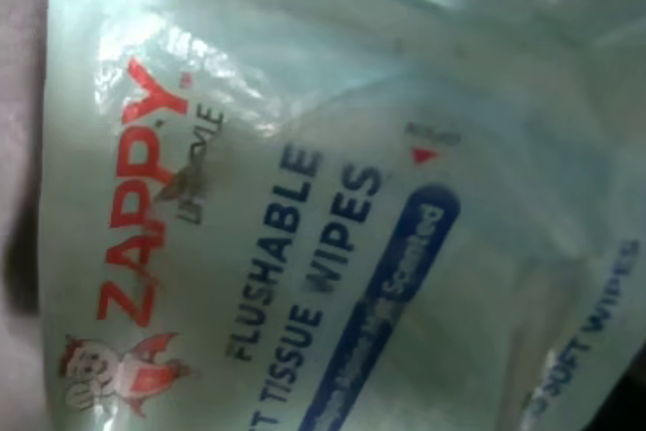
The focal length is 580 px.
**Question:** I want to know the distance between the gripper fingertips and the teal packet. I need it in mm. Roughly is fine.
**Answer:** Around 50 millimetres, I'd say.

